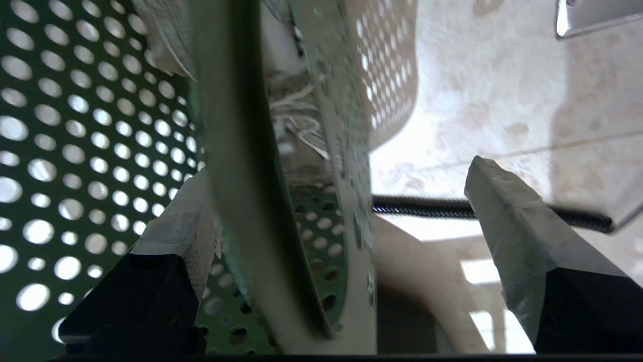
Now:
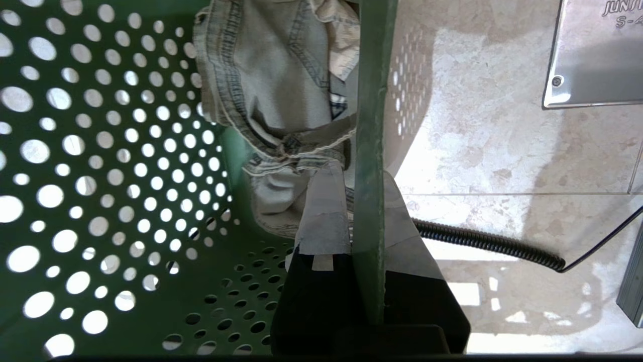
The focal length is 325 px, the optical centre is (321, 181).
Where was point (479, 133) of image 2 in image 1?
[481, 85]
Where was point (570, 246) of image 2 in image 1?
[614, 199]
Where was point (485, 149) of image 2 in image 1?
[491, 103]
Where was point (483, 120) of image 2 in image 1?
[482, 69]
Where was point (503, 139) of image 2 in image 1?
[511, 87]
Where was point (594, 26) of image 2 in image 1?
out of view
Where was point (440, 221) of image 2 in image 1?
[450, 196]
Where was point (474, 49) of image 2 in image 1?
out of view
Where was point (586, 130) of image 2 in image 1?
[619, 55]
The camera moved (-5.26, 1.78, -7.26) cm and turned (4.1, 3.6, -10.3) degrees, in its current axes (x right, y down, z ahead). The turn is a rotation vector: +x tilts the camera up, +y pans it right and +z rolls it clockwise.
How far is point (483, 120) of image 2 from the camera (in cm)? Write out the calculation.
Match in image 1: (482, 69)
Lens distortion: small
Without the rotation = (482, 69) rotated by (-4.1, -3.6, 10.3) degrees = (469, 124)
Shift in x = 469 - 483 = -14 px
Pixels from centre = 469 - 321 = 148 px
Depth = (focal length · move right - pixels from centre · move ahead) / shift = (325 · (-5.26) - 148 · (-7.26)) / (-14) = (-1709.5 - (-1074.48)) / (-14) = -635.02 / (-14) = 45.4 cm
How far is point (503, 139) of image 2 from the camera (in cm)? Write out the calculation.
Match in image 1: (511, 87)
Lens distortion: small
Without the rotation = (511, 87) rotated by (-4.1, -3.6, 10.3) degrees = (493, 146)
Shift in x = 493 - 503 = -10 px
Pixels from centre = 493 - 321 = 172 px
Depth = (focal length · move right - pixels from centre · move ahead) / shift = (325 · (-5.26) - 172 · (-7.26)) / (-10) = (-1709.5 - (-1248.72)) / (-10) = -460.78 / (-10) = 46.1 cm
